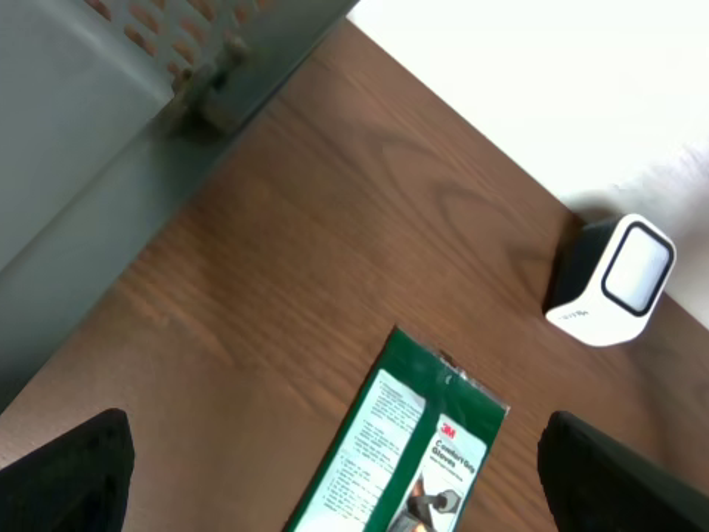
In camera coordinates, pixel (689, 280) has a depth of 601 mm.
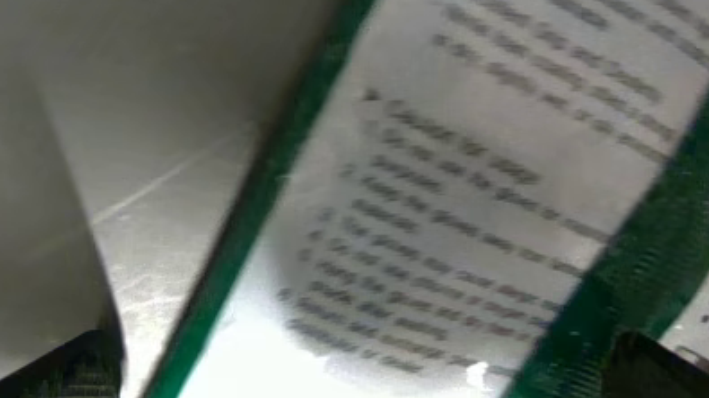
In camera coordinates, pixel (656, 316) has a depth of 106 mm.
